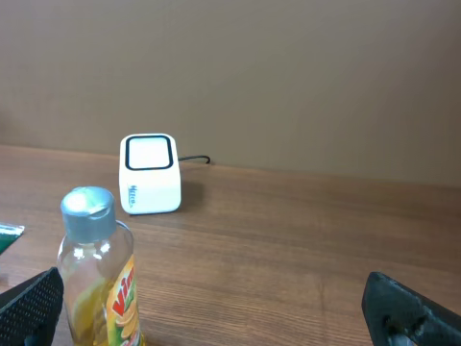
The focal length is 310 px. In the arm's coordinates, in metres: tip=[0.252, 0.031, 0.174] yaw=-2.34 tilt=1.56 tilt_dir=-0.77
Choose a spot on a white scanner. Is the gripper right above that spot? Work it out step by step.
White scanner: at (151, 188)
Spot straight below the gripper: below the image
Error right in the image ≈ -0.086 m
Error up in the image ≈ 0.330 m
Image right, in the arm's axes = (cos(yaw), sin(yaw)) = (cos(-2.34), sin(-2.34)) = (-0.696, -0.718)
Image up, in the arm's axes = (-sin(yaw), cos(yaw)) = (0.718, -0.696)
Move = error right × image right + error up × image up = -0.086 × (-0.696, -0.718) + 0.330 × (0.718, -0.696) = (0.297, -0.168) m
Goal = tip + move = (0.252, 0.031) + (0.297, -0.168) = (0.549, -0.137) m
Distance to move = √(0.297² + (-0.168)²) = 0.341 m
Lined up (within 0.02 m)? 0.341 ≥ 0.02, so no
